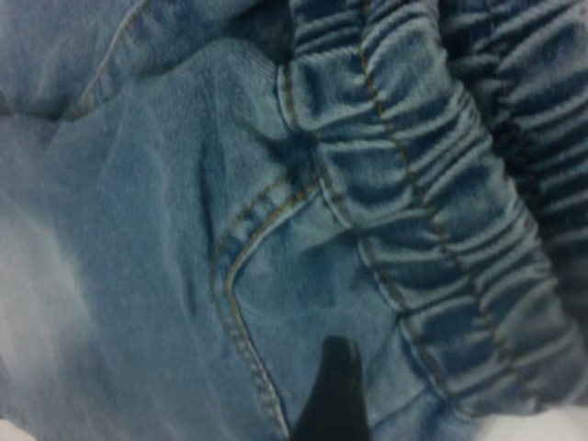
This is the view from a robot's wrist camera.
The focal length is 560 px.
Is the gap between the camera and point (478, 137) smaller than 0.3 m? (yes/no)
Yes.

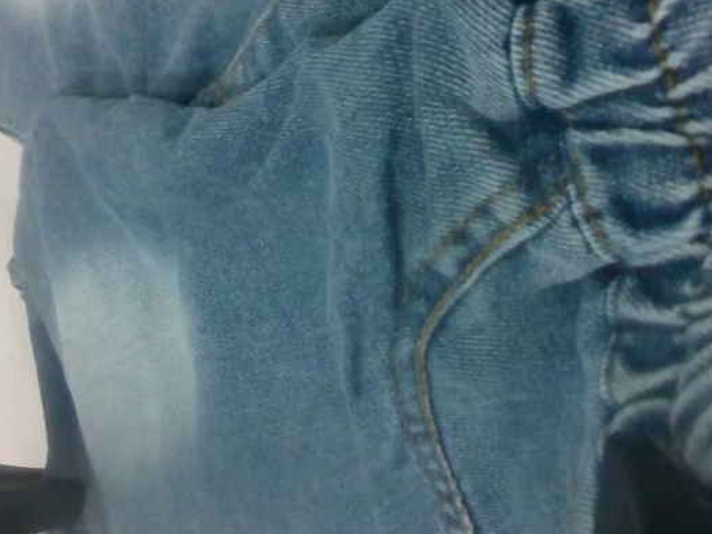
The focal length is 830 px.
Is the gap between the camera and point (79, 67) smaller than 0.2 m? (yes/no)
No.

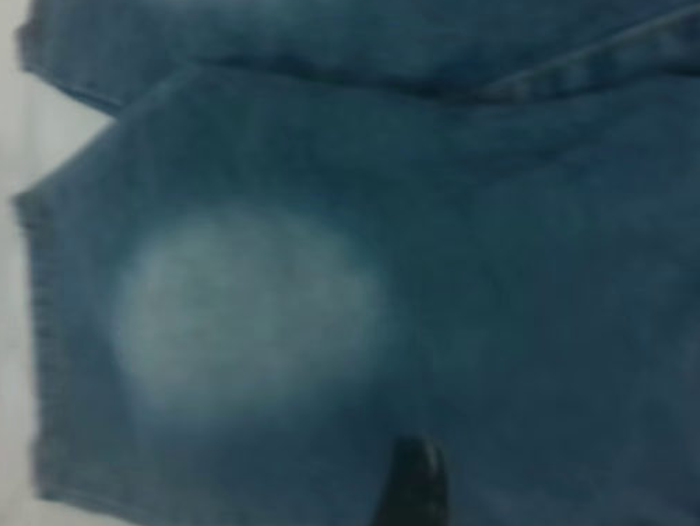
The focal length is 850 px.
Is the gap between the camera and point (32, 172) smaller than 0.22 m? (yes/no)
No.

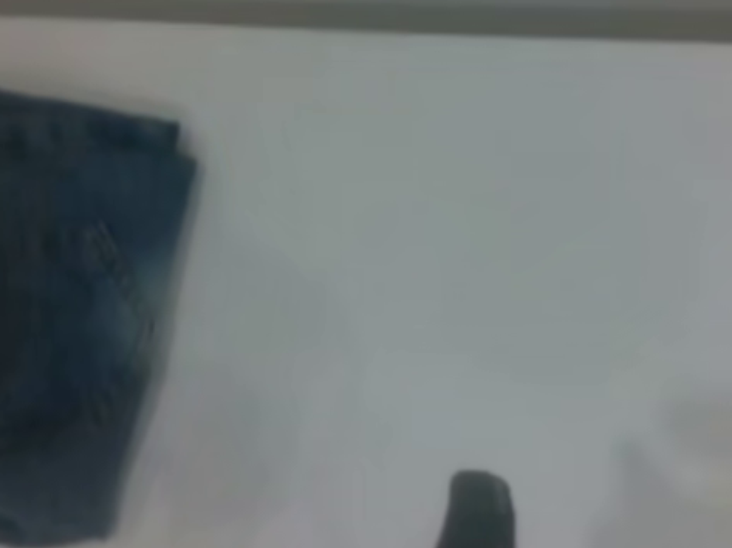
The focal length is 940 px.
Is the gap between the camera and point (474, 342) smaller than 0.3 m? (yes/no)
No.

